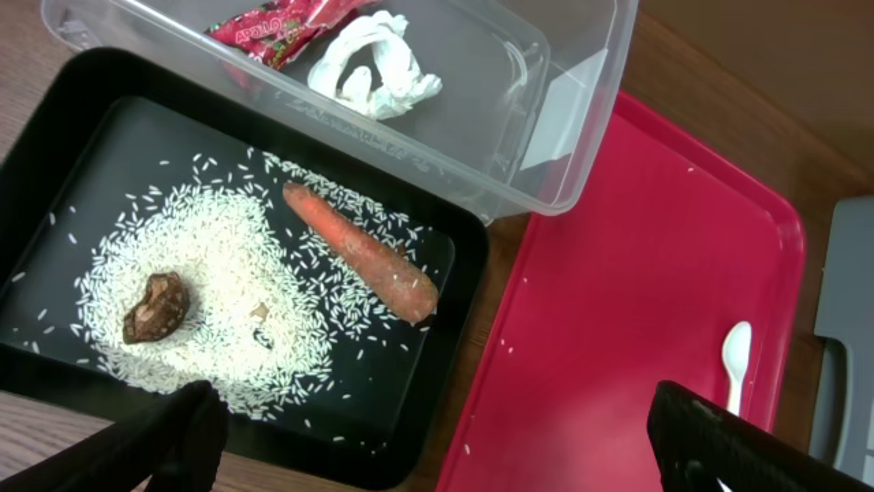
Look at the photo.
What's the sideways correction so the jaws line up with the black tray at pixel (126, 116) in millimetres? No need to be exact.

About 198 mm left.

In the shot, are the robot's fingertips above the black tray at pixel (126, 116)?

No.

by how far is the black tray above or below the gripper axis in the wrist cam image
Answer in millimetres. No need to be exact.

24 mm up relative to the gripper axis.

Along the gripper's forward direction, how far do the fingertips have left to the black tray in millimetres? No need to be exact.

Approximately 216 mm.

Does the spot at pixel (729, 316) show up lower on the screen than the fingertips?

No.

